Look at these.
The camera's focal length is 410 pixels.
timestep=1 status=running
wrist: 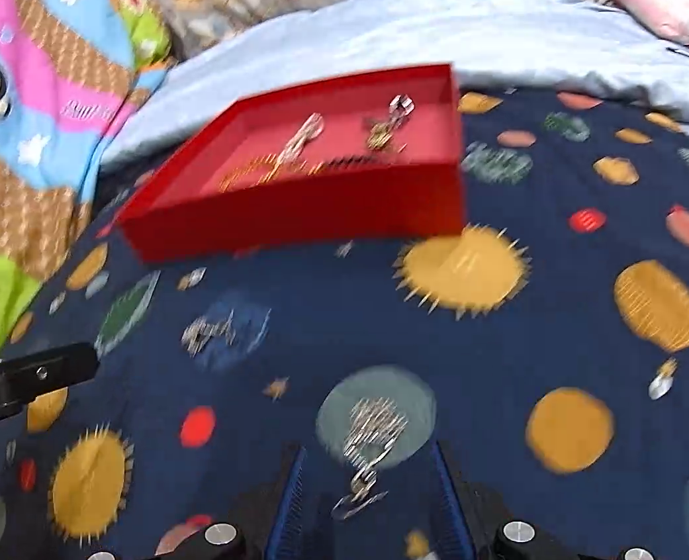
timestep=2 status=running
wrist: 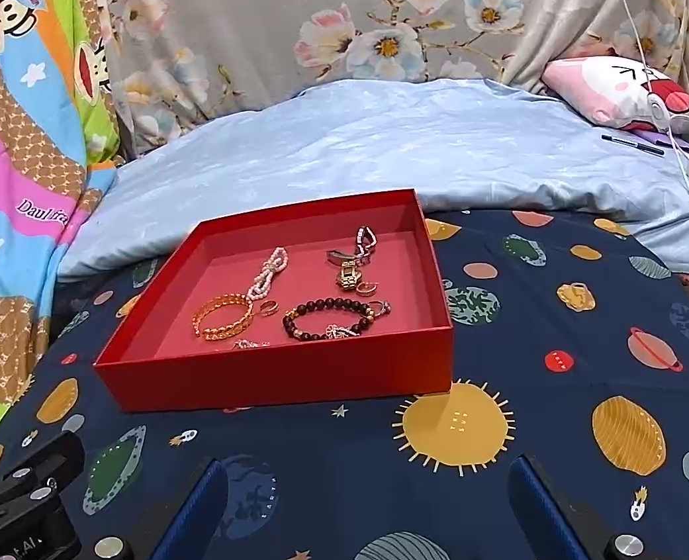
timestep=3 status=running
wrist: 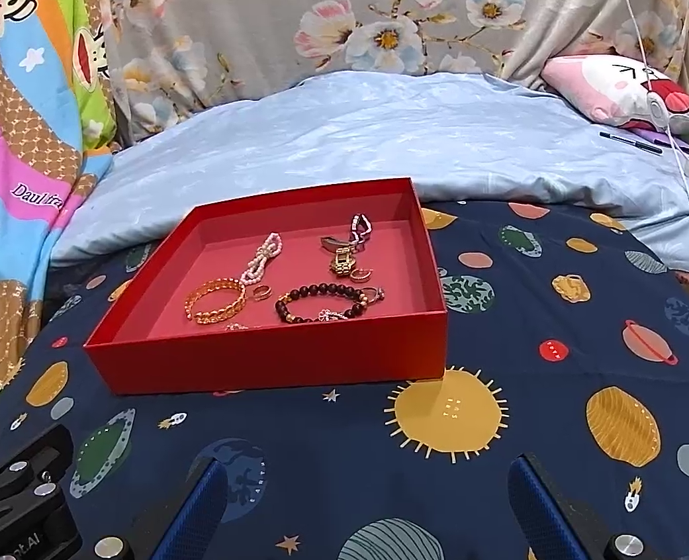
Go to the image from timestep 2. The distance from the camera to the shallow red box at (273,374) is 238 millimetres.
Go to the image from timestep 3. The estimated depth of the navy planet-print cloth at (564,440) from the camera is 189 millimetres.
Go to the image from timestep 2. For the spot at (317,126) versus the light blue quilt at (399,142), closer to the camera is the light blue quilt at (399,142).
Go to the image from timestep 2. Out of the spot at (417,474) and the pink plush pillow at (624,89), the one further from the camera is the pink plush pillow at (624,89).
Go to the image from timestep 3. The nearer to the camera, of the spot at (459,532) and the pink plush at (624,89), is the spot at (459,532).
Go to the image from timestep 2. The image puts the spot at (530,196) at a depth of 445 millimetres.
